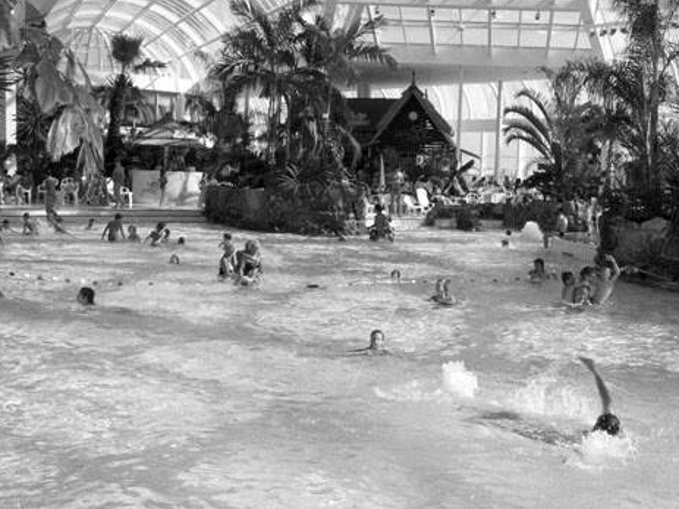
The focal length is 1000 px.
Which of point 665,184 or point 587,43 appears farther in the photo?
point 587,43

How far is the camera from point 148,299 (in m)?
11.9

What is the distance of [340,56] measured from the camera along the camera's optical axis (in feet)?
72.7

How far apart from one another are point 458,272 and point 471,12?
2136 centimetres

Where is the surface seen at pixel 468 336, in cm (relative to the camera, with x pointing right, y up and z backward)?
(127, -81, -986)

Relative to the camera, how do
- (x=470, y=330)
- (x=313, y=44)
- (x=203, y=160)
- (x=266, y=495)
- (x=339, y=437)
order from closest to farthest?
(x=266, y=495) → (x=339, y=437) → (x=470, y=330) → (x=313, y=44) → (x=203, y=160)

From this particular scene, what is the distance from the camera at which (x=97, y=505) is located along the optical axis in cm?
496

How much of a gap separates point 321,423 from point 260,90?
54.8 ft

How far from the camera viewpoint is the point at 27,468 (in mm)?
5493

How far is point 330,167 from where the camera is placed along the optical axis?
71.1ft

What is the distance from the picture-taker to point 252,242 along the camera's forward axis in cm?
1372

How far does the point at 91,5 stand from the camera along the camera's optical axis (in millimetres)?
41894

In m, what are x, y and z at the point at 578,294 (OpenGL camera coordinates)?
(2.78, -0.46, -11.55)

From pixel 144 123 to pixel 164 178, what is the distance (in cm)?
467

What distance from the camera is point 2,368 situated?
26.0ft

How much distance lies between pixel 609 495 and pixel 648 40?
37.9 feet

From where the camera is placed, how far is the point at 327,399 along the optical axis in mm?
7102

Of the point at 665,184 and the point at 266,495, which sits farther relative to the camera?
the point at 665,184

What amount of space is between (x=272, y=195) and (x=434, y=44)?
54.0ft

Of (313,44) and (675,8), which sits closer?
(675,8)

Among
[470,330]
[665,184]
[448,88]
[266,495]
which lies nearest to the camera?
[266,495]

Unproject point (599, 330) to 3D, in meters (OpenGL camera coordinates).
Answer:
(2.66, -0.78, -10.18)

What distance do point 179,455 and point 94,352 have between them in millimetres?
3222
